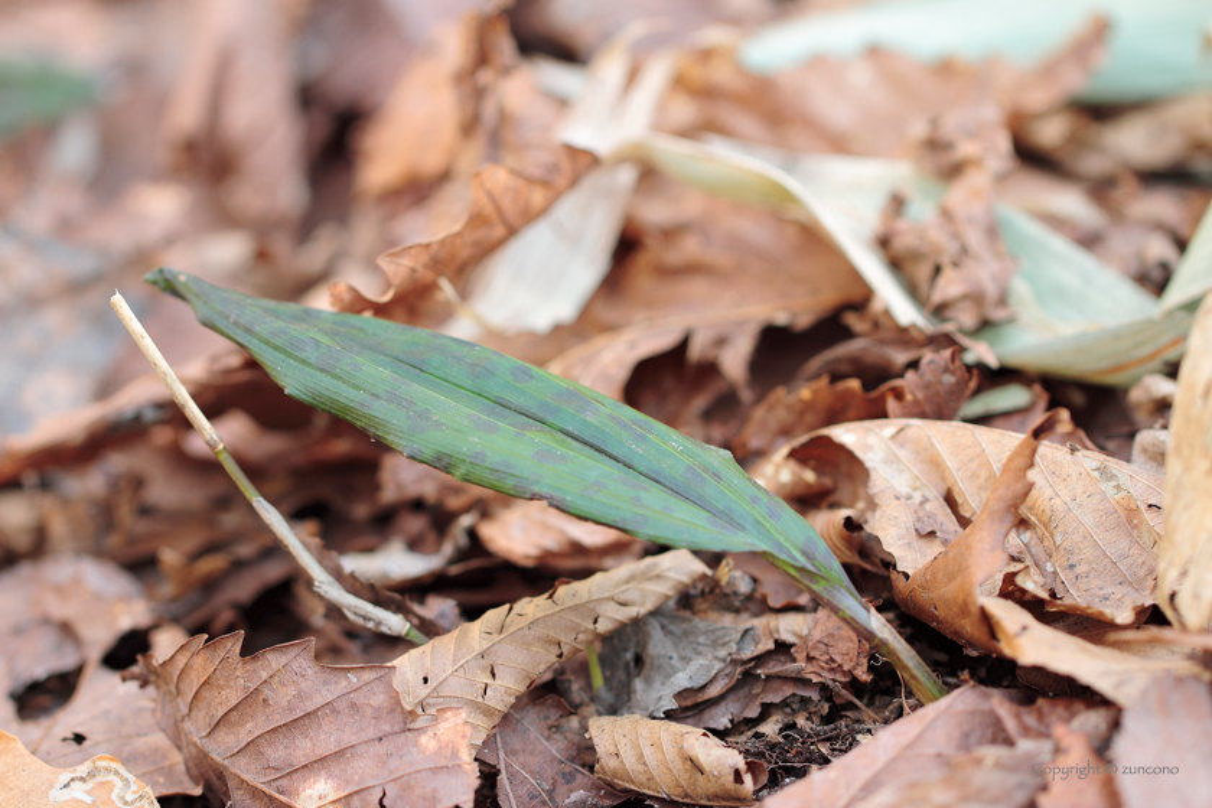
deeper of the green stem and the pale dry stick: the pale dry stick
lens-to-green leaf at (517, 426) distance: 0.157 m
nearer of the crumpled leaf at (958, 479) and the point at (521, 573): the crumpled leaf at (958, 479)
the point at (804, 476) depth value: 0.195 m
